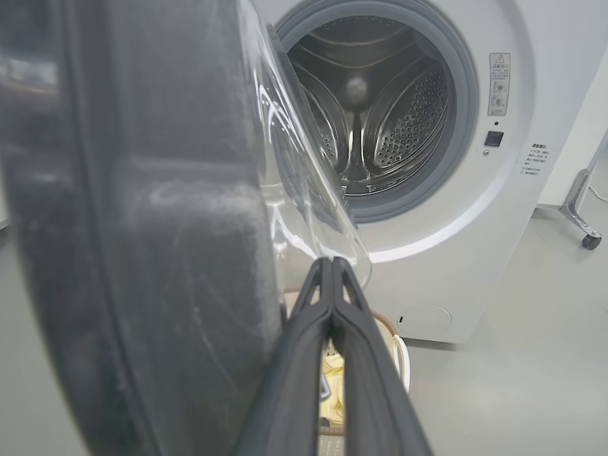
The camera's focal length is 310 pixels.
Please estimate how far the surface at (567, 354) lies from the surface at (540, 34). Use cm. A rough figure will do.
69 cm
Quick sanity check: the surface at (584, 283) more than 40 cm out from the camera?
yes
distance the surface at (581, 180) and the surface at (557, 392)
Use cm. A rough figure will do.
85 cm
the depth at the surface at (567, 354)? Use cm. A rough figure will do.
65 cm
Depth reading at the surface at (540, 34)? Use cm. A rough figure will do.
33 cm
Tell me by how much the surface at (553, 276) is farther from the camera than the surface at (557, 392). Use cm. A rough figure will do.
29 cm
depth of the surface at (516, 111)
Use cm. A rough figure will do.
39 cm
